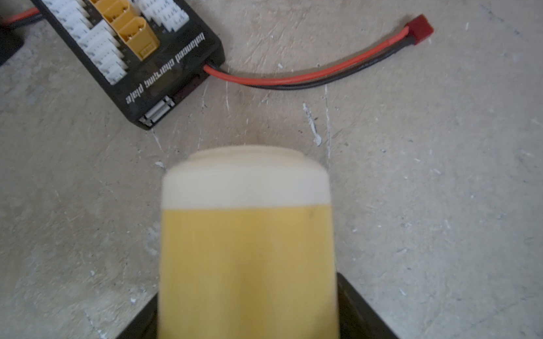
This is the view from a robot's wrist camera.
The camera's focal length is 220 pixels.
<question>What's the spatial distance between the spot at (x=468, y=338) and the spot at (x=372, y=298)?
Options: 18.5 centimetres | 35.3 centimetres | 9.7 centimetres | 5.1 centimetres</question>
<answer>5.1 centimetres</answer>
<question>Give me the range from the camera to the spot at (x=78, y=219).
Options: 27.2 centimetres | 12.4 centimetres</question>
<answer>12.4 centimetres</answer>
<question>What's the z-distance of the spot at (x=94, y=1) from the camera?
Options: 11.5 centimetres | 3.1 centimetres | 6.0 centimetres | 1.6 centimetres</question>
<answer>11.5 centimetres</answer>
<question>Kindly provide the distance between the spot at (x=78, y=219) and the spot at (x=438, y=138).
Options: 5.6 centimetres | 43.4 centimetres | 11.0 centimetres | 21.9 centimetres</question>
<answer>21.9 centimetres</answer>
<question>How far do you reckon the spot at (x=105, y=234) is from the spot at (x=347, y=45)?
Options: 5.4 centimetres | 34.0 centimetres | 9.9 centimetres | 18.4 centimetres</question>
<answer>18.4 centimetres</answer>
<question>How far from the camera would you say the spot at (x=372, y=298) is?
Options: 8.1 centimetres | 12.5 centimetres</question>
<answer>12.5 centimetres</answer>
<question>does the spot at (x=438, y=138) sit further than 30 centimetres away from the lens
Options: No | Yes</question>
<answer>No</answer>
